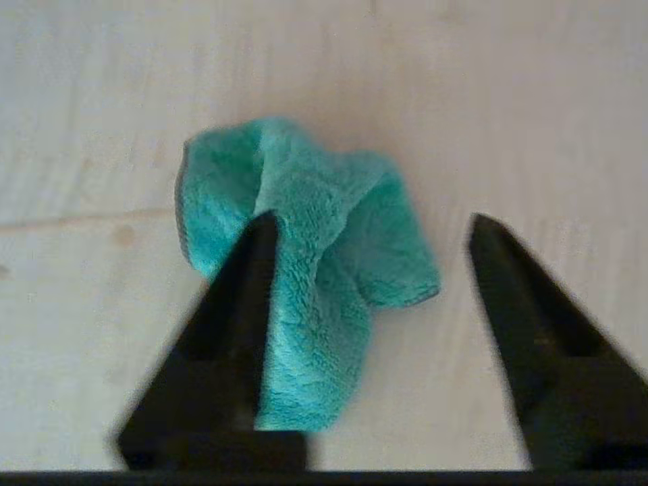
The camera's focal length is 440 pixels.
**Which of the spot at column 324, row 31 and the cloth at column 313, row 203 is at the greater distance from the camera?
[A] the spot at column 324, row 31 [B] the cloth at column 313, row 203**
A

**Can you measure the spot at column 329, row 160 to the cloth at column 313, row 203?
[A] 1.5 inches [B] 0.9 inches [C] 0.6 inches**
A

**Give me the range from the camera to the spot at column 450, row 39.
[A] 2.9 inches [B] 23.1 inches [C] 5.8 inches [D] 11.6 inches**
D

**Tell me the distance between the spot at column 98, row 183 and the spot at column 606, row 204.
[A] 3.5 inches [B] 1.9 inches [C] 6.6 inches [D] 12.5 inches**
D

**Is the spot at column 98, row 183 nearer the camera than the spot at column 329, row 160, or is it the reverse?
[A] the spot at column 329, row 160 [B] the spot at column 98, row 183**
A

